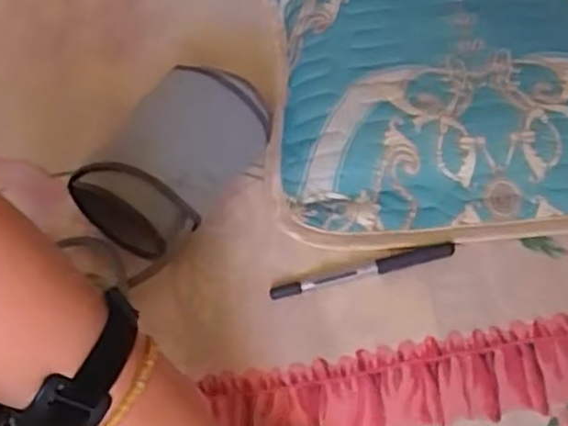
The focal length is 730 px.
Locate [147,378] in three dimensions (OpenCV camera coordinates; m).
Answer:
(-0.070, 0.085, 0.376)

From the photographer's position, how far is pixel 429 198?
543 millimetres

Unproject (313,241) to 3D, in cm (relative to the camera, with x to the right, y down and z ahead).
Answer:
(2.2, 2.1, 53.9)

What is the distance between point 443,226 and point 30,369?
31.0 centimetres

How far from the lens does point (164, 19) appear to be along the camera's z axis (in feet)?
2.263

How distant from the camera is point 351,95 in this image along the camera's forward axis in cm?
57.9

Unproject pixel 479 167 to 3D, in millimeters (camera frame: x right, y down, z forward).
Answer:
(146, -34, 539)

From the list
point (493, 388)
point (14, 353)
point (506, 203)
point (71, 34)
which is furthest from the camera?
point (71, 34)

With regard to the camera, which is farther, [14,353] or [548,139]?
[548,139]

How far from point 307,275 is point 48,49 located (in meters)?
0.336

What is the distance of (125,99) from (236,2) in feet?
0.537

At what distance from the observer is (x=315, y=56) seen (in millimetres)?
612

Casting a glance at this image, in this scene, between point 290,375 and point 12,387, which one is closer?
point 12,387

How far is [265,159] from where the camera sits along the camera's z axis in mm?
578

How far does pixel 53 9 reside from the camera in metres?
0.696

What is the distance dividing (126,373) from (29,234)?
0.085m

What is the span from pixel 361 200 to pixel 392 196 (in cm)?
2.3

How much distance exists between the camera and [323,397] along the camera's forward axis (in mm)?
479

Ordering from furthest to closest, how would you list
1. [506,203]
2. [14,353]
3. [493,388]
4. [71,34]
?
[71,34] → [506,203] → [493,388] → [14,353]

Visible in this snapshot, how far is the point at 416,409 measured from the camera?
18.41 inches

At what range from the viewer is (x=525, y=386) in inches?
18.23

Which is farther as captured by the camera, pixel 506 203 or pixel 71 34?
pixel 71 34
